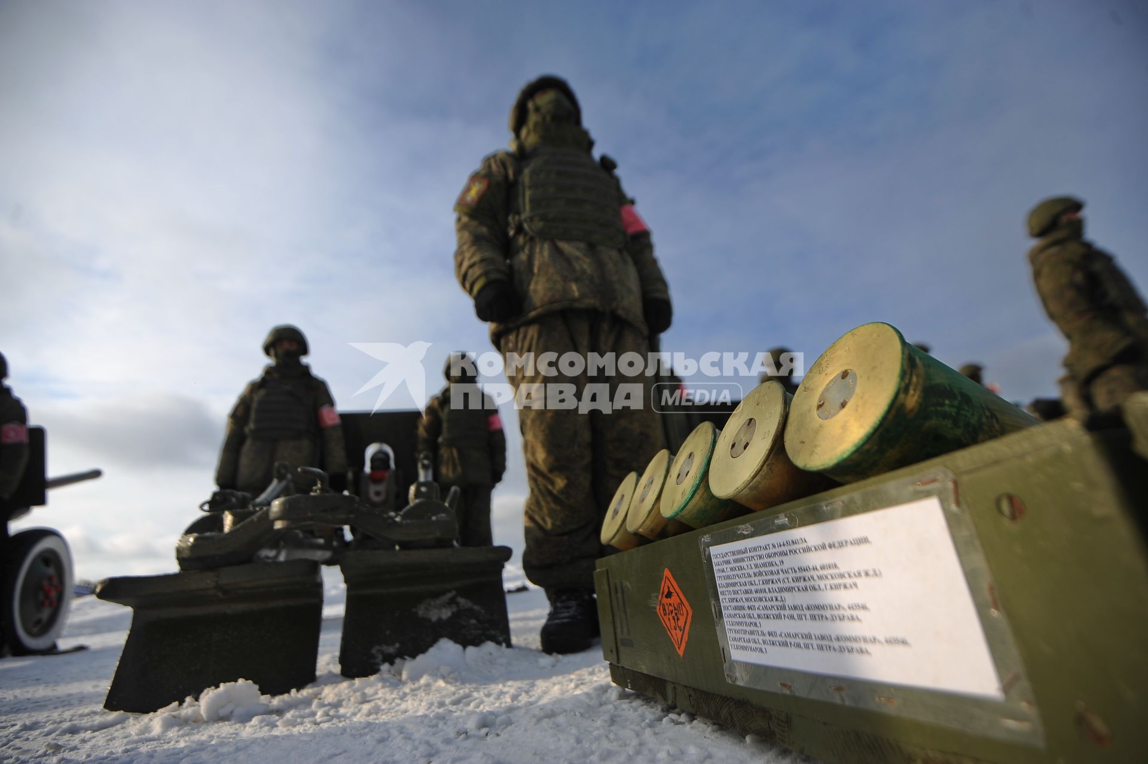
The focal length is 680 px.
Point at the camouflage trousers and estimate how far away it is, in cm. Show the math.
Pixel: (577, 446)
Edges: (564, 586), (589, 313)
Span in pixels = √((589 - 564)² + (586 - 313)²) = 274 px
Real span ≈ 80.2 cm
Distance from the camera = focal length × real span / span in pixels = 680 × 80.2 / 274 = 199.0 cm
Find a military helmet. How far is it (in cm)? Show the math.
Pixel: (535, 91)
Edges: (510, 113), (570, 86)
Span in pixels = √((570 - 510)² + (113 - 86)²) = 66 px
Real span ≈ 24.9 cm
Distance from the camera = focal length × real span / span in pixels = 680 × 24.9 / 66 = 256.5 cm
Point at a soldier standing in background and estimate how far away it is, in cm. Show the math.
Pixel: (560, 306)
Edges: (542, 81), (588, 646)
Span in pixels = √((588 - 542)² + (646 - 81)²) = 567 px
Real span ≈ 175.5 cm
Distance from the camera = focal length × real span / span in pixels = 680 × 175.5 / 567 = 210.5 cm
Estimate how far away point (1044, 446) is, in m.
0.651
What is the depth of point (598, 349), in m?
2.113
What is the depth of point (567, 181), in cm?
227.0
